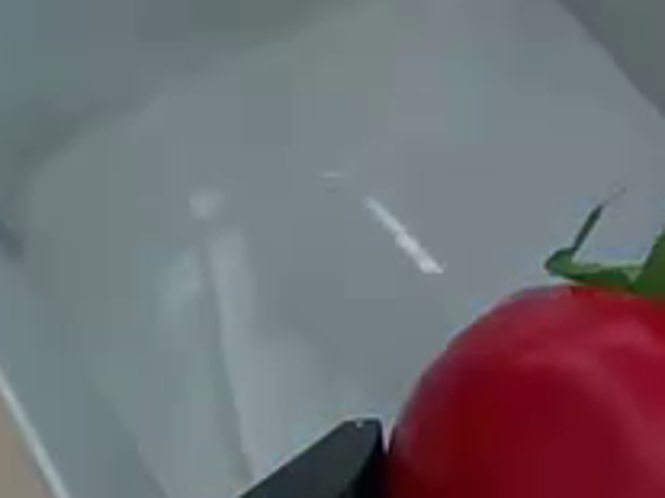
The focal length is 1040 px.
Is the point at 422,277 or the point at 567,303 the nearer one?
the point at 567,303

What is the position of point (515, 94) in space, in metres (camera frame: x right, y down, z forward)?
(0.037, -0.031, 0.211)

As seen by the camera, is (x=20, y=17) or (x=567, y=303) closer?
(x=567, y=303)

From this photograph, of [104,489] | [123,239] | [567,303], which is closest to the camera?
[567,303]

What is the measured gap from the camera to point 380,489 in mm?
95

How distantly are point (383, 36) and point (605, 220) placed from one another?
6.2 centimetres

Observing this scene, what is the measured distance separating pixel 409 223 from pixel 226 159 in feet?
0.124

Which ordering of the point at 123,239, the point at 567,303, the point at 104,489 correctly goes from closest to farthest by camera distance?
1. the point at 567,303
2. the point at 104,489
3. the point at 123,239

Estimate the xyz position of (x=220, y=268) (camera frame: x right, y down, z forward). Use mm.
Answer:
(-19, 4, 198)

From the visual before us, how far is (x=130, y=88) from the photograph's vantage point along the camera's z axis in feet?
0.712

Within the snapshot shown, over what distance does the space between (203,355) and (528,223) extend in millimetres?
63

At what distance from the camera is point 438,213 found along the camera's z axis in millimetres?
199

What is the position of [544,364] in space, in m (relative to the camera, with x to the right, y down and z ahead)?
(0.017, 0.010, 0.085)

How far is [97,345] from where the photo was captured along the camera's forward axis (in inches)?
7.58

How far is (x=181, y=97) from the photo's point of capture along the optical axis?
0.718ft

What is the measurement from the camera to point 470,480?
84 mm

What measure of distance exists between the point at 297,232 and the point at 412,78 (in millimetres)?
42

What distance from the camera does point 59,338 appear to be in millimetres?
194

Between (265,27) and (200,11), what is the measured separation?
1.3 cm

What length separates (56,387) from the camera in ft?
0.623

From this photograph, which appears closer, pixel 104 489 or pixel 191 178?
pixel 104 489

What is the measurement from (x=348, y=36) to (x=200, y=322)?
69 mm

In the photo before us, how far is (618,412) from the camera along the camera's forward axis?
0.260ft
